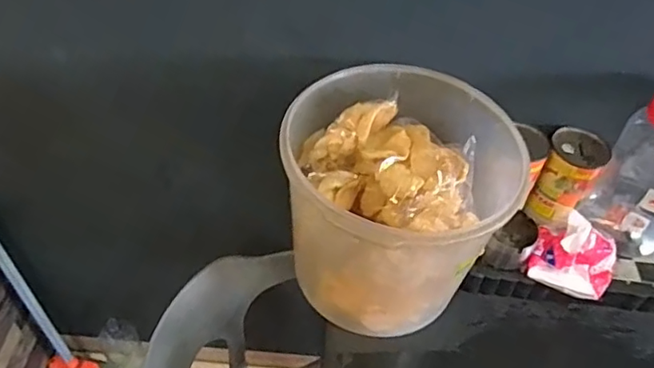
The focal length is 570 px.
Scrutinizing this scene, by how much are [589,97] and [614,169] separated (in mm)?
256

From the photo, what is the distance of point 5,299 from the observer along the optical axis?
1.250 metres

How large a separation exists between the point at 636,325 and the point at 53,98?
0.953 meters

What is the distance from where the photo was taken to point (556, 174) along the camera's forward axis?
824 millimetres

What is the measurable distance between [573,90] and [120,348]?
1255 millimetres

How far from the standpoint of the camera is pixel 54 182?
3.213ft

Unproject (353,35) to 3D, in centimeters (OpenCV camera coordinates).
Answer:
(5.0, -27.9, 106.7)

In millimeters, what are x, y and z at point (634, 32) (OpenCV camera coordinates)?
(583, -287, 1074)

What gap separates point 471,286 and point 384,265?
0.233m

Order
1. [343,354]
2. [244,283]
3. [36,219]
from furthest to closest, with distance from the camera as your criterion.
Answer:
[36,219] > [244,283] > [343,354]

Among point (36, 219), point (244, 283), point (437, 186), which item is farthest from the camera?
point (36, 219)

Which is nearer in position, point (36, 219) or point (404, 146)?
point (404, 146)

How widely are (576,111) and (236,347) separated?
2.516 feet

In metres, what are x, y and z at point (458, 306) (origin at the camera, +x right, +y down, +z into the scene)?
(0.190, 0.176, 0.817)

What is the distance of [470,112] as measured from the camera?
0.839m

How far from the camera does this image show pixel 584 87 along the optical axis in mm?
1038

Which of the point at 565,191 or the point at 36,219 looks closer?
the point at 565,191

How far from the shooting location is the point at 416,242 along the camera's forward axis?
0.579m

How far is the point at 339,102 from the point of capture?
76.8 centimetres

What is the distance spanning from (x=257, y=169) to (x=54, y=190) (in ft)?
1.162

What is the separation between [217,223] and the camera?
102.7 centimetres

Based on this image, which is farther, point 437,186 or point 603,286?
point 603,286

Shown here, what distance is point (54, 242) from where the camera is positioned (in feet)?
3.494
